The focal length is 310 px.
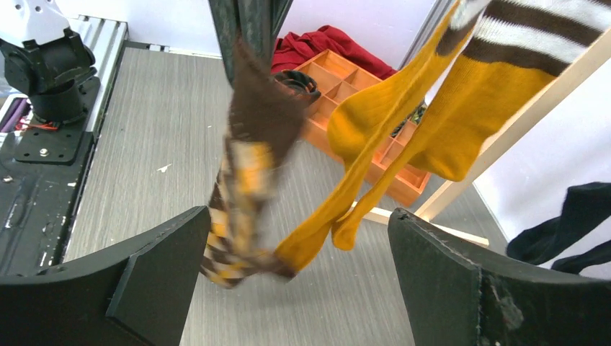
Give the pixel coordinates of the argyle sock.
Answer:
[248, 166]

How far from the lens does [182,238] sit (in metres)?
0.118

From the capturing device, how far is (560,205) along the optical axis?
519mm

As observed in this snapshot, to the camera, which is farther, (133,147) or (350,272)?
(133,147)

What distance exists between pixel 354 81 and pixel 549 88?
0.463m

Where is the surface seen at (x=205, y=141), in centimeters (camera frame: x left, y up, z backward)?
(16.6, 6.1, -53.9)

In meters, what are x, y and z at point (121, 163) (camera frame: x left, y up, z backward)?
(0.274, 0.021, -0.470)

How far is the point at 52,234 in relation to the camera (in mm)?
381

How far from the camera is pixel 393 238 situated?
0.141m

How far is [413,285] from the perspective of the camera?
0.116 meters

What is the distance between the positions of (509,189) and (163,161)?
2.085 feet

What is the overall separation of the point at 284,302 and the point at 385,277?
160 millimetres

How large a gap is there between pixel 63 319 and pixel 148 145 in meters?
0.492

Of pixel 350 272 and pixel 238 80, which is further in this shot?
pixel 350 272

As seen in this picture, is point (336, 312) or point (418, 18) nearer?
point (336, 312)

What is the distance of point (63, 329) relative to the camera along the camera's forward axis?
0.200 ft

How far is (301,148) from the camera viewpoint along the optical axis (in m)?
0.590

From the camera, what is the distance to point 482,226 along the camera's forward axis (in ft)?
1.919
